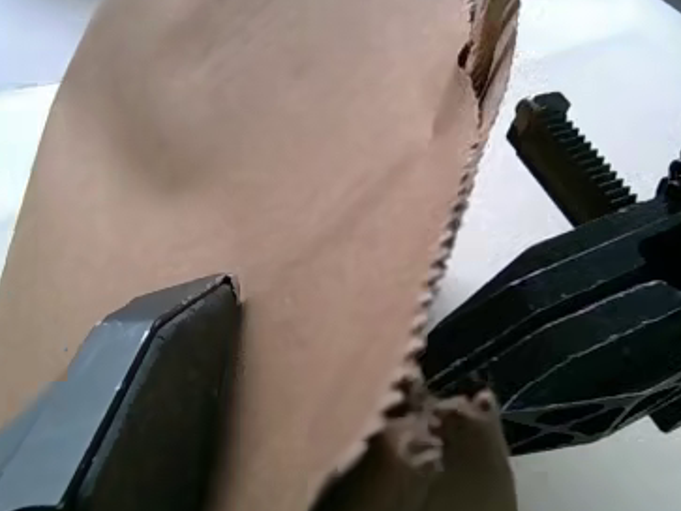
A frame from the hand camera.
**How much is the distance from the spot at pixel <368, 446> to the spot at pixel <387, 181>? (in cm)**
3.3 centimeters

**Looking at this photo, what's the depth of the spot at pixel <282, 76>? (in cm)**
11.2 centimeters

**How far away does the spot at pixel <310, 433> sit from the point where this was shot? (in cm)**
8.0 centimeters

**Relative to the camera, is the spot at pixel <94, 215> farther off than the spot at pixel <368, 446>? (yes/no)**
yes

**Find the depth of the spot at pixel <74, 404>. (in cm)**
7.0 centimeters

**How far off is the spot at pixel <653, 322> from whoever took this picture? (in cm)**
10.3 centimeters

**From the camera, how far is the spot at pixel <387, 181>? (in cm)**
9.0 centimeters

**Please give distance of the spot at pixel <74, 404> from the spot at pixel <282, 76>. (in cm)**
6.0 centimeters

